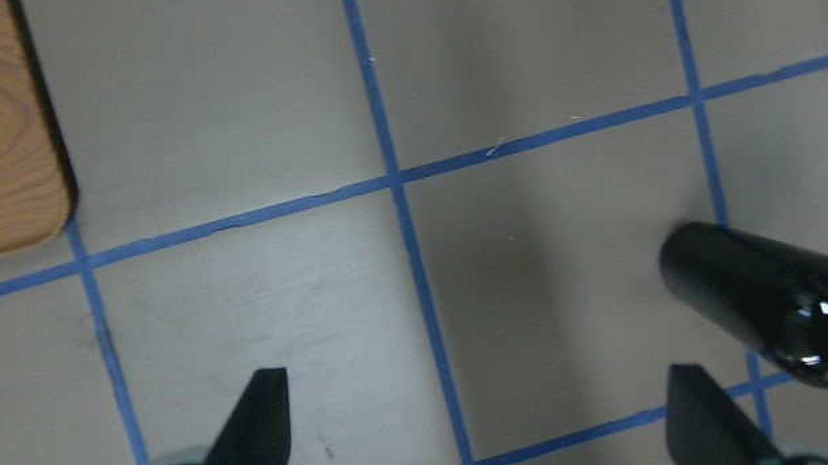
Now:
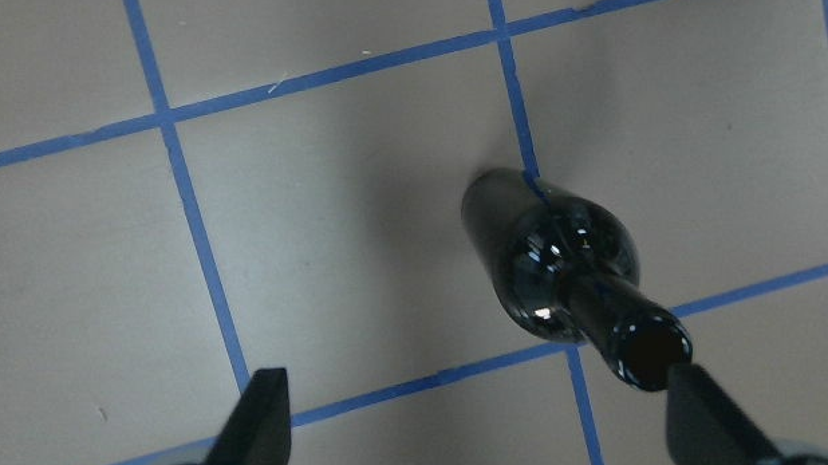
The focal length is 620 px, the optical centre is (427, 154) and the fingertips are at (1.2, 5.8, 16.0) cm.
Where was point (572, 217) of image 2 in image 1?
out of view
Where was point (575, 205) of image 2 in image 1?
[822, 263]
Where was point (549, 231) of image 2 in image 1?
[815, 289]
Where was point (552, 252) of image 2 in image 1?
[822, 308]
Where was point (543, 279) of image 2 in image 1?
[815, 331]
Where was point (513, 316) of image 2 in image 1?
[778, 359]
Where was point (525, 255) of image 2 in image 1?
[796, 311]
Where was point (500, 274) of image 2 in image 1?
[753, 324]
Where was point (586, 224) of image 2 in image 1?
out of view
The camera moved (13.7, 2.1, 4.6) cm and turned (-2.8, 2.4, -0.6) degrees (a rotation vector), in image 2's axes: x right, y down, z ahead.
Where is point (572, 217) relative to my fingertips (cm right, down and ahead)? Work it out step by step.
Same point in image 1: out of view, so can't triangulate
Depth by eye: about 30.0 cm
Right of the camera = (x - centre x) * depth / focal length = (572 - 427) * 30.0 / 620 = 7.0 cm
Down from the camera = (y - centre y) * depth / focal length = (217 - 154) * 30.0 / 620 = 3.0 cm
Offset = (right, down, depth) - fingertips = (7.0, 3.0, 30.0) - (1.2, 5.8, 16.0) = (5.8, -2.8, 14.0) cm
Is that point where the fingertips would close? no
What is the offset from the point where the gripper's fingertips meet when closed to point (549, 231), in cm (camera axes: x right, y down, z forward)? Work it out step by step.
Same point in image 1: (815, 289)
Lens distortion: small
Without the rotation = (815, 289) rotated by (2.8, -2.4, 0.6) degrees = (775, 258)
Parallax in x = 775 - 549 = 226 px
Pixels from centre = 775 - 427 = 348 px
Depth = (focal length * move right - pixels from centre * move ahead) / parallax = (620 * 13.7 - 348 * 4.6) / 226 = (8494 - 1600.8) / 226 = 6893.2 / 226 = 30.5 cm
Right of the camera = (x - centre x) * depth / focal length = (549 - 427) * 30.5 / 620 = 6.0 cm
Down from the camera = (y - centre y) * depth / focal length = (231 - 154) * 30.5 / 620 = 3.8 cm
Offset = (right, down, depth) - fingertips = (6.0, 3.8, 30.5) - (1.2, 5.8, 16.0) = (4.8, -2.0, 14.5) cm
Is that point where the fingertips would close? no
